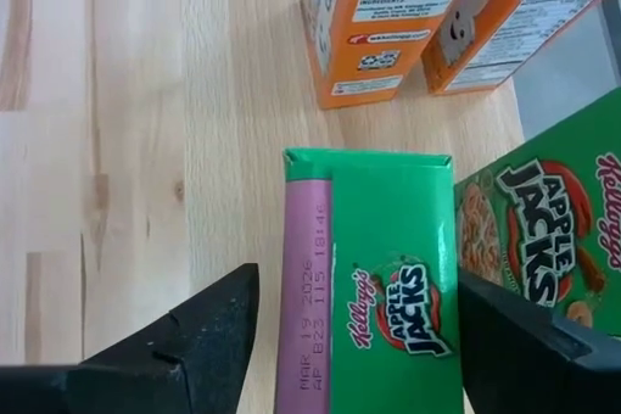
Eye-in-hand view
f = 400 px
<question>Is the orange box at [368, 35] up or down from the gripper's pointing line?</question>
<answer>up</answer>
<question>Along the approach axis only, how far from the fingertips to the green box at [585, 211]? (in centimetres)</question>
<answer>about 2.3 centimetres</answer>
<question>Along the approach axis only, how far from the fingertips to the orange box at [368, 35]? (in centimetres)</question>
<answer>about 7.7 centimetres</answer>
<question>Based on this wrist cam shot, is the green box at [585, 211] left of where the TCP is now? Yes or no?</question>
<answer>no</answer>
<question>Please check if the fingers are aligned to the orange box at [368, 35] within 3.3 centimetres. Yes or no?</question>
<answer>no</answer>
